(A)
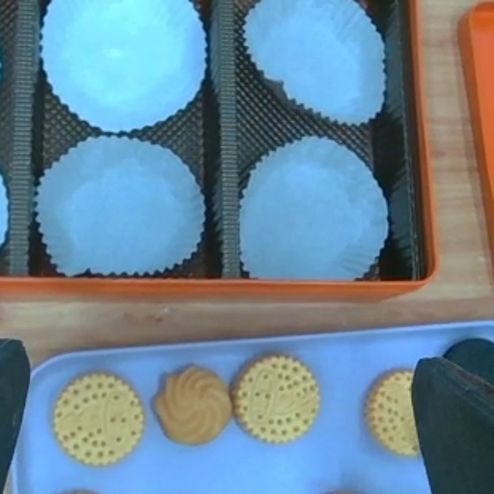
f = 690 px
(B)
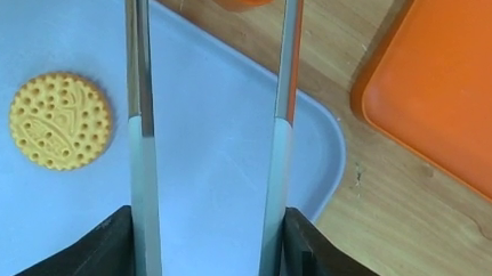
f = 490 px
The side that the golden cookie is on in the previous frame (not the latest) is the left.
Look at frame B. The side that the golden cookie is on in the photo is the left.
